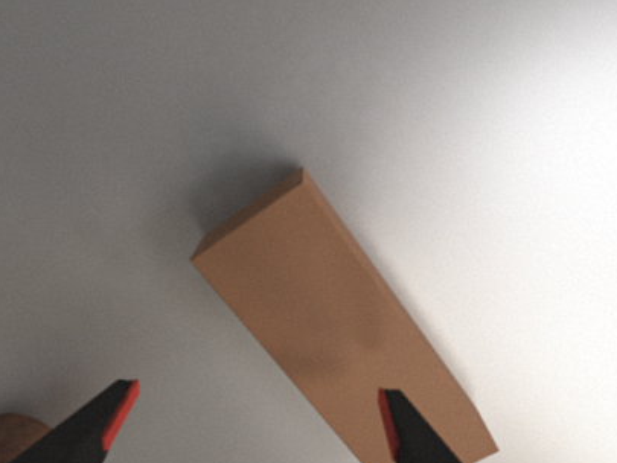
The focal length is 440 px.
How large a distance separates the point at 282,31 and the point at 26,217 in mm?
128

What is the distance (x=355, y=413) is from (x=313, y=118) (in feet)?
0.386

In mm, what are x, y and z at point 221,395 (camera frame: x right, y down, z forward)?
(-41, 78, 205)

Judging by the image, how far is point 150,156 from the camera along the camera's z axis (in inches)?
6.64

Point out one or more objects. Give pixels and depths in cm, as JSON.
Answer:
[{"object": "block", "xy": [334, 323], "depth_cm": 16.3}]

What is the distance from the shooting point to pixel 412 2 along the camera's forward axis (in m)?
0.153

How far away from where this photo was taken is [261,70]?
0.523 ft

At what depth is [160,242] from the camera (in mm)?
180

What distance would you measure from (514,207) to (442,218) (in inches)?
1.10

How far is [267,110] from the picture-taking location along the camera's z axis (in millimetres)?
164

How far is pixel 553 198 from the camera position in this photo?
0.579 feet

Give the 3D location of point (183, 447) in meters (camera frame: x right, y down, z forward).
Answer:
(-0.062, 0.107, 0.215)

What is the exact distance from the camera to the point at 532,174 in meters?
0.173

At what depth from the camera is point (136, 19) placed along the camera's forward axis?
0.153 metres
